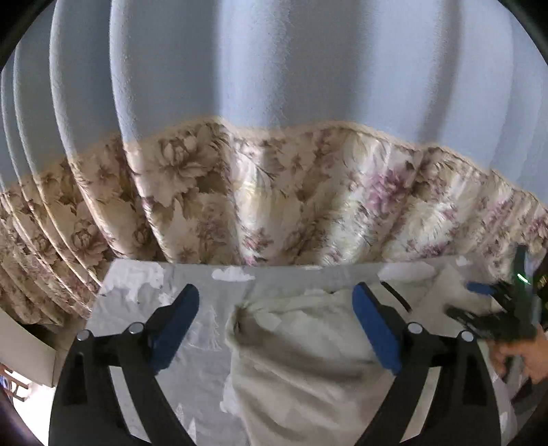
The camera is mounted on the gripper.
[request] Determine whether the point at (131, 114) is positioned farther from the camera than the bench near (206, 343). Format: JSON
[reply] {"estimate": false}
